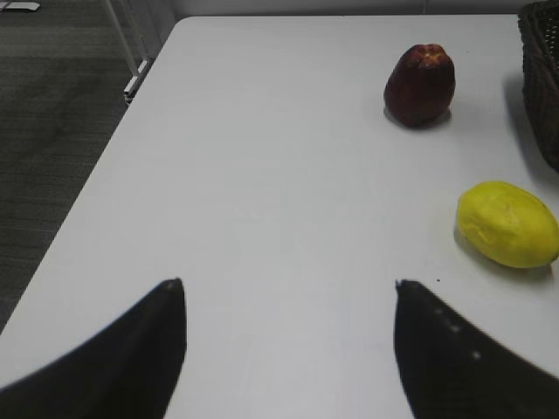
Prompt: The red fruit at (x=420, y=85) is where the yellow-green fruit at (x=508, y=224) has to end up. Which way does it move, left or right?
Response: left

Prompt: Does the width of the red fruit at (x=420, y=85) fall short of 6.1 cm? Yes or no?
Response: No

Prompt: Answer down or up: on screen, which way is the yellow-green fruit at (x=508, y=224) from the red fruit at (x=420, y=85)?
Response: down

